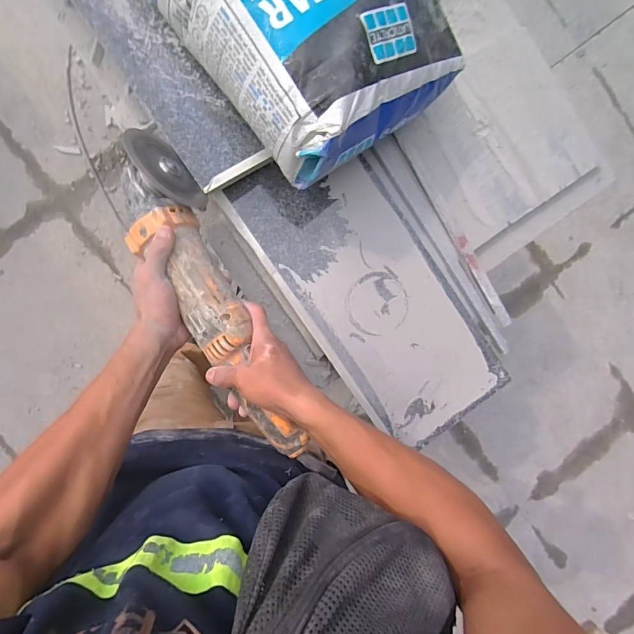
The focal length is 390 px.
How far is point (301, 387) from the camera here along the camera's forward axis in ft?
1.26

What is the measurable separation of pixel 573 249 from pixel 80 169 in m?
1.67

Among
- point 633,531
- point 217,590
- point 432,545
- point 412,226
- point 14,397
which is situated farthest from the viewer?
point 633,531

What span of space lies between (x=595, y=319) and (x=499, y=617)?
1.44m

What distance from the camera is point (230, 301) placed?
0.42 m

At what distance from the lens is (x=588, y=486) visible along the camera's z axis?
4.445 feet

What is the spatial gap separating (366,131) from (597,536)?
1.62 metres

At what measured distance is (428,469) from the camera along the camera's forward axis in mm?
349

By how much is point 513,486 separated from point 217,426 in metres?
1.21

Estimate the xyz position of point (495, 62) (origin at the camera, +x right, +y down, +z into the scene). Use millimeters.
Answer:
(270, -385, 589)

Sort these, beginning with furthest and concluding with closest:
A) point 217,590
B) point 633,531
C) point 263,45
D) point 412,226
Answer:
point 633,531
point 412,226
point 263,45
point 217,590

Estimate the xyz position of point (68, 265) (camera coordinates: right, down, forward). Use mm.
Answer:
(-773, -162, 1209)

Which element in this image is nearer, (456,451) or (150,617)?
(150,617)

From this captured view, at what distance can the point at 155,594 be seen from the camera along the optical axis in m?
0.23

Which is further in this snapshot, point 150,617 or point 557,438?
point 557,438

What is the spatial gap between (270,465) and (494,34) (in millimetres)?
707

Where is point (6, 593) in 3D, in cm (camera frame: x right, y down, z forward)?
(-19.8, 17.7, 24.8)

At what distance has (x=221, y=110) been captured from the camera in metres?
0.48

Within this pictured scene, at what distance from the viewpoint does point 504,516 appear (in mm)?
1333

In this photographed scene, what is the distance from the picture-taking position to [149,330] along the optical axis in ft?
1.32

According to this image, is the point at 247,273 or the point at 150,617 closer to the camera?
the point at 150,617

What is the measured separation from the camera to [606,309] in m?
1.40

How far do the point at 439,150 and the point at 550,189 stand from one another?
0.18m
